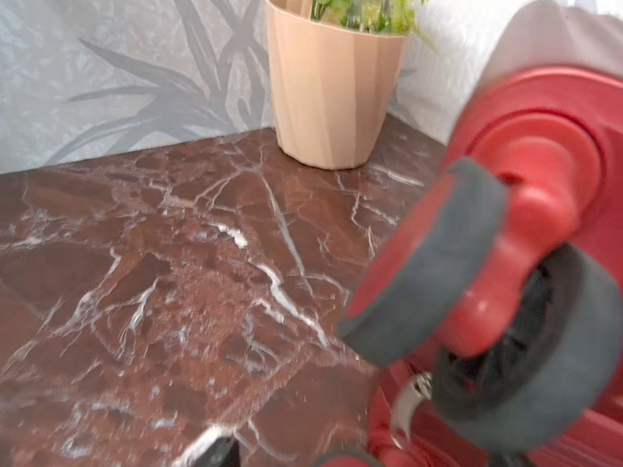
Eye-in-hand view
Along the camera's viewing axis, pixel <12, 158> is 52 cm out.
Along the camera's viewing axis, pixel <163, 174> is 51 cm out.
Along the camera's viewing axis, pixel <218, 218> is 45 cm out.
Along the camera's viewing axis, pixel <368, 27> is 48 cm out.
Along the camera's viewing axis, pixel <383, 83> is 49 cm out.
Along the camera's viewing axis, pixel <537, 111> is 11 cm out.
